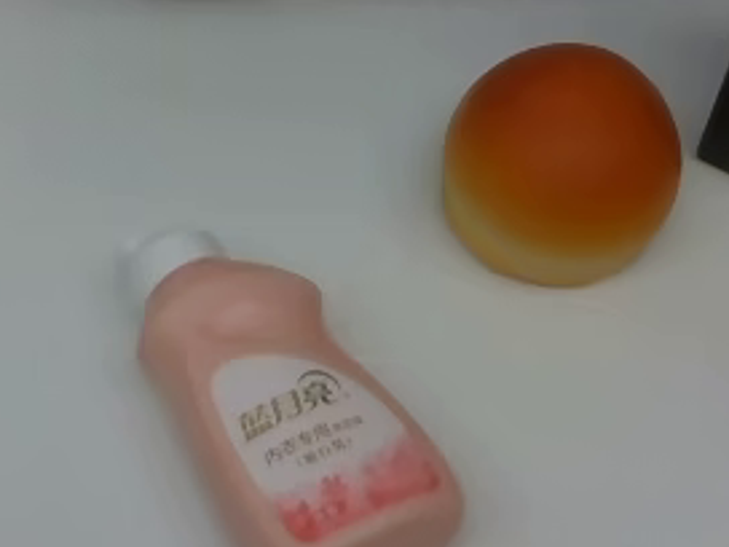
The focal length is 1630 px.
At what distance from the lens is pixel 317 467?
15.94 inches

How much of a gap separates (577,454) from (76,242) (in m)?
0.157

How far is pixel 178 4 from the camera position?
543mm

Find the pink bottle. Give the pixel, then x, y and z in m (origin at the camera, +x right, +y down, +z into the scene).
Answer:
(296,457), at (-0.017, 0.046, 0.407)

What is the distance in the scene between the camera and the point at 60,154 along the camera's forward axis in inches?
19.68

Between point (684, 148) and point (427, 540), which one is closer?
point (427, 540)

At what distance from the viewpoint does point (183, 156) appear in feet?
1.654

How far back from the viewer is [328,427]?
0.414 m

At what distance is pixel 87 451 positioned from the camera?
0.438 metres

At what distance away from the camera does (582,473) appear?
45.0 centimetres

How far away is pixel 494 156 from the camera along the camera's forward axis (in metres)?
0.468

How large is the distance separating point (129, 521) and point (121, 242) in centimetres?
9.4

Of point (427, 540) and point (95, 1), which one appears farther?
point (95, 1)

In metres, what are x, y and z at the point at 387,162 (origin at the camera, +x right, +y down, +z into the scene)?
(0.007, -0.035, 0.511)

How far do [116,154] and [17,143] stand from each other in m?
0.031

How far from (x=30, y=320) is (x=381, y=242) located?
0.353ft

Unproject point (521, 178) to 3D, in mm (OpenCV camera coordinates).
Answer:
(43, -26, 463)
